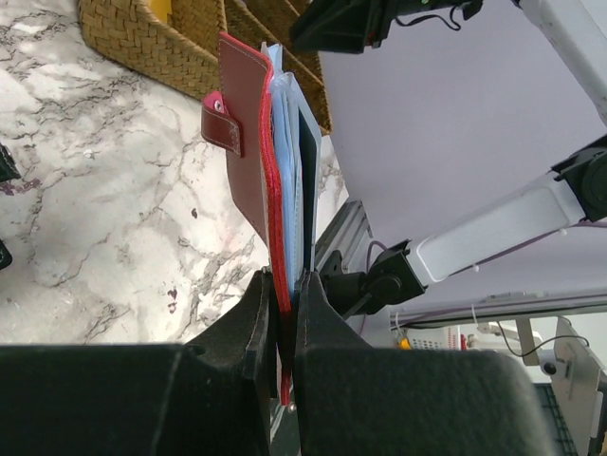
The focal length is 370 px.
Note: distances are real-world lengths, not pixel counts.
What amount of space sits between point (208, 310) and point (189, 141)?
161 millimetres

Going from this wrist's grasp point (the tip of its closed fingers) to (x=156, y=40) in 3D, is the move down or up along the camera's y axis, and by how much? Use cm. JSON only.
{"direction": "up", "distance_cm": 16.1}

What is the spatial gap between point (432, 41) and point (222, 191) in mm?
492

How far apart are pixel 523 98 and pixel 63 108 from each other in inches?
26.60

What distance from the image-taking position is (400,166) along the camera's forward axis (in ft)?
2.463

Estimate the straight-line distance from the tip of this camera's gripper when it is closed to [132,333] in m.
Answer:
0.172

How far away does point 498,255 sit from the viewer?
1.504 ft

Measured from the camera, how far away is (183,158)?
0.345 meters

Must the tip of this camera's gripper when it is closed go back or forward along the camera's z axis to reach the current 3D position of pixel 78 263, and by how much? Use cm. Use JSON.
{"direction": "forward", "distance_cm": 8.8}

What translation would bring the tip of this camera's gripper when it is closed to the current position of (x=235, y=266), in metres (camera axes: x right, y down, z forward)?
(-0.067, 0.016, 0.236)

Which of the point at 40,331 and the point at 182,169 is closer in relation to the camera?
the point at 40,331

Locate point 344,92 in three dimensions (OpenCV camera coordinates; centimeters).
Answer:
(7.4, -27.3, 72.4)

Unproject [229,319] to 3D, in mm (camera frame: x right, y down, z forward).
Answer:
(-19, 22, 93)

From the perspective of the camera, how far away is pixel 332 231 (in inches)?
25.71

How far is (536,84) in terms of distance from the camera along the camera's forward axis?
617mm

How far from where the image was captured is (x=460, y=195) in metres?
0.735

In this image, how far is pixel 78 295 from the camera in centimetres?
23.3

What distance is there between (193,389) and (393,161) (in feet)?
2.468

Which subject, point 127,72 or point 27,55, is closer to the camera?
point 27,55

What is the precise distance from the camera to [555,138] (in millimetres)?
640

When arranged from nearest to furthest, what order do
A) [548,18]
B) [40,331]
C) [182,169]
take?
1. [40,331]
2. [182,169]
3. [548,18]

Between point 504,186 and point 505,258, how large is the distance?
15.5 centimetres

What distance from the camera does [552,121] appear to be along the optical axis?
631 mm

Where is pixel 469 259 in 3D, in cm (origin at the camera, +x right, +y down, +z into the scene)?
(20.3, 3.4, 46.2)

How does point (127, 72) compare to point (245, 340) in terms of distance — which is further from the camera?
point (127, 72)

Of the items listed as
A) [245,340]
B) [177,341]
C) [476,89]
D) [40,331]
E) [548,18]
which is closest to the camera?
[245,340]

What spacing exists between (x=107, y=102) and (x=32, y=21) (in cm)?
6.2
